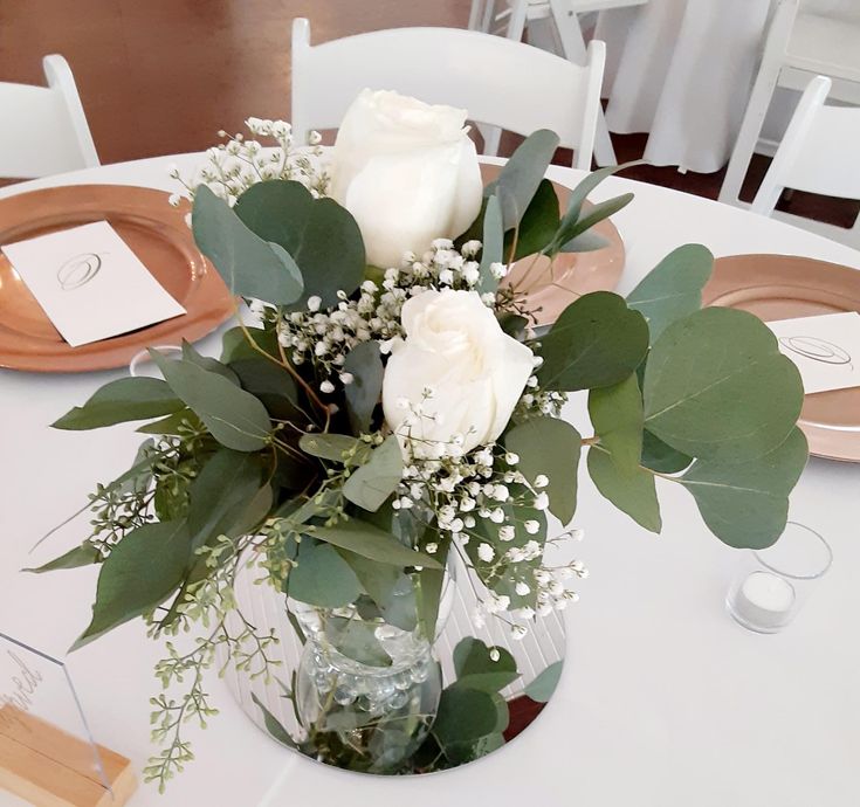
Give me the range from the camera to the copper charger plate located at [565, 267]. In mm, please. A rough figure will do. Spell it out.
one thousand two hundred forty-four millimetres

What's the camera depth reading for the glass votive holder located at [778, 579], in mm? A rough figure will do. Spell it out.
nine hundred ninety-five millimetres

Report the depth value at the floral centerpiece. In mm, please. A rough figure will do. Spell it out.
seven hundred thirty-seven millimetres

Find the depth of the point at [371, 242]. In mm, please. A rough figure will do. Spell it out.
seven hundred eighty millimetres

In terms of distance from the camera, by what margin does the point at [762, 236] exceed the point at [14, 439], in mm? A rough figure will do. Spell it out.
two hundred sixty-seven millimetres

Does the point at [844, 399] fall at a range of less than 800 millimetres from the camera? Write 1 for yes and 0 for no.
0

